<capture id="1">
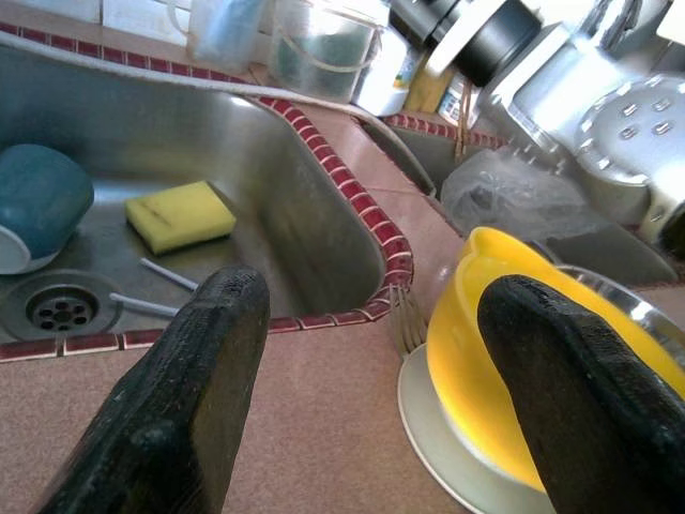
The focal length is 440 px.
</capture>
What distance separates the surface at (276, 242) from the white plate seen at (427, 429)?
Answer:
Approx. 29.7 cm.
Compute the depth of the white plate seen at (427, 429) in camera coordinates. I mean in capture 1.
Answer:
Approx. 18.4 cm.
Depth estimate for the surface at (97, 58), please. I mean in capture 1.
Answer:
Approx. 36.7 cm.
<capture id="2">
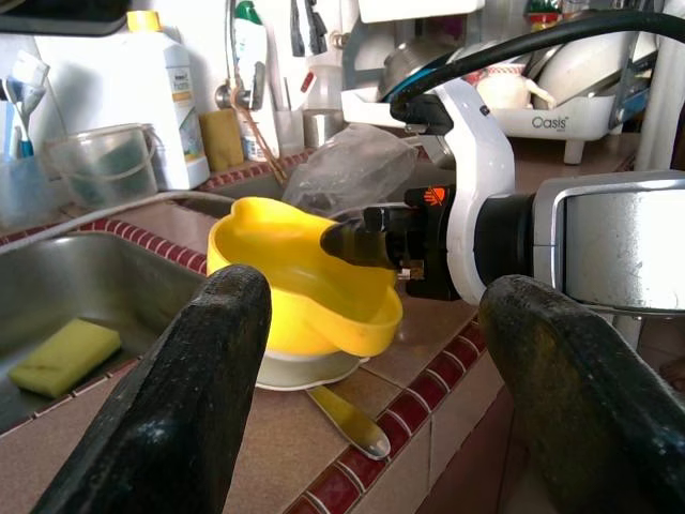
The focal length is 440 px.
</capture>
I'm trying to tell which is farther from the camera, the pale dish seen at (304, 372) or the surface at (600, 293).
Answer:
The pale dish seen at (304, 372).
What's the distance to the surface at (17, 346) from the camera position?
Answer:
Approx. 48.6 cm.
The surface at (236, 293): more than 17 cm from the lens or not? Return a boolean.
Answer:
False
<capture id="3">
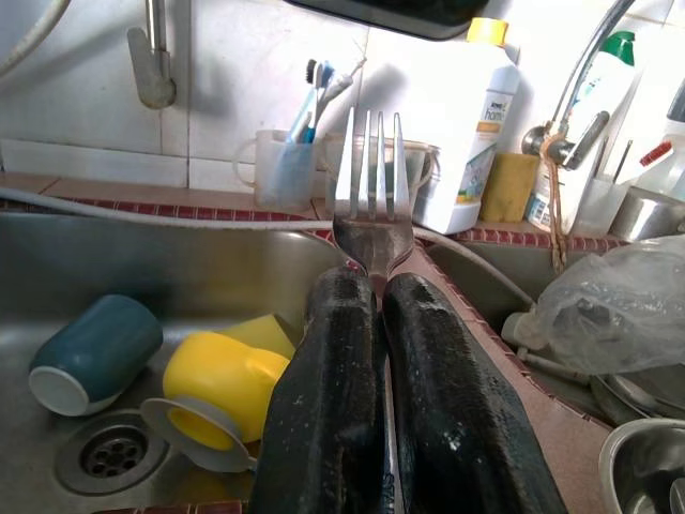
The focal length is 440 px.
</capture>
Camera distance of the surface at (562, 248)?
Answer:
Approx. 55.5 cm.
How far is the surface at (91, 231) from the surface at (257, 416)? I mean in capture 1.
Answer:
Approx. 34.3 cm.
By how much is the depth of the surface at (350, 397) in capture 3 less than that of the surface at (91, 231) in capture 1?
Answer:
35.4 cm.
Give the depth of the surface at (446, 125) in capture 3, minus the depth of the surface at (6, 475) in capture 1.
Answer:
34.0 cm.
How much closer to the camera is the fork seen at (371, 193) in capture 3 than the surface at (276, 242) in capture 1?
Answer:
30.5 cm.
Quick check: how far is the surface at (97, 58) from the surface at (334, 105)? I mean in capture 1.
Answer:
Approx. 22.7 cm.
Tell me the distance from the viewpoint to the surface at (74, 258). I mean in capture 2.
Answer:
Approx. 50.0 cm.
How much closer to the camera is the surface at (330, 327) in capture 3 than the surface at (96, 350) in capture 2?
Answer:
41.6 cm.
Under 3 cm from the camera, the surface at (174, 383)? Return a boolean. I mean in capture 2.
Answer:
False
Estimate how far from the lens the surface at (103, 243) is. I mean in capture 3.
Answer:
Approx. 42.1 cm.
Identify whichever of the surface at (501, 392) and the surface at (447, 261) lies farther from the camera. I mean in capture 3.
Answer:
The surface at (447, 261).
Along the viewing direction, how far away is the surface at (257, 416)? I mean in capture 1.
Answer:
Approx. 16.0 cm.
